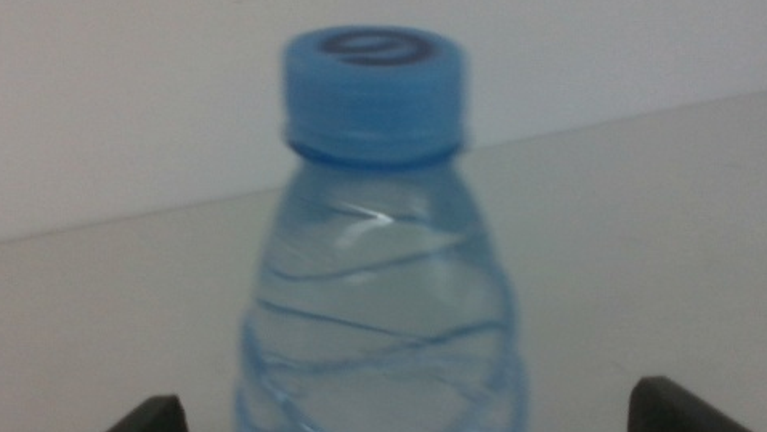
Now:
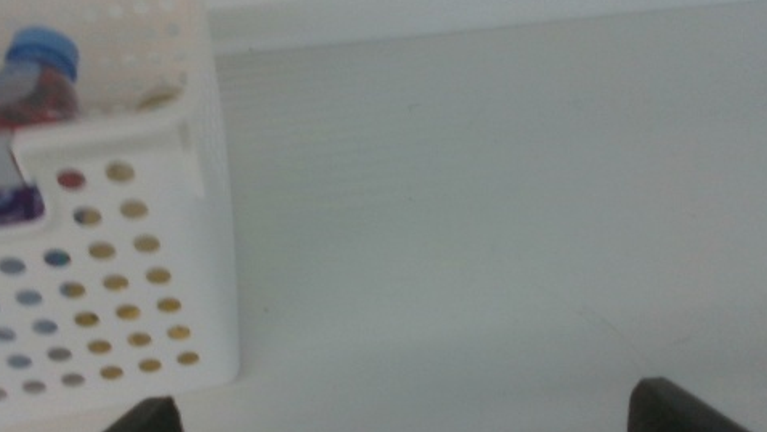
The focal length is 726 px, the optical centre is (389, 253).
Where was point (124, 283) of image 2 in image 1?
out of view
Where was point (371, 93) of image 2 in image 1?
out of view
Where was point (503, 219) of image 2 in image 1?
out of view
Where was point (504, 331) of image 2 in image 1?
out of view
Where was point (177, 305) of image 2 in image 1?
out of view
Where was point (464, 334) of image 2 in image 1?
out of view
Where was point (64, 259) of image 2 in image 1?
out of view
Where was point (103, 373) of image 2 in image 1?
out of view
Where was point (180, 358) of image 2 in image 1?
out of view
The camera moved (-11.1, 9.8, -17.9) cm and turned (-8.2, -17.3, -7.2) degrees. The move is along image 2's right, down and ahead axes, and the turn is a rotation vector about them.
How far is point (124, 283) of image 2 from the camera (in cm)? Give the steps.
In image 1: out of view, so can't triangulate
Estimated depth ≈ 27.3 cm
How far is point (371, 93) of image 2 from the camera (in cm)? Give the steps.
In image 1: out of view, so can't triangulate
Estimated depth ≈ 52.4 cm
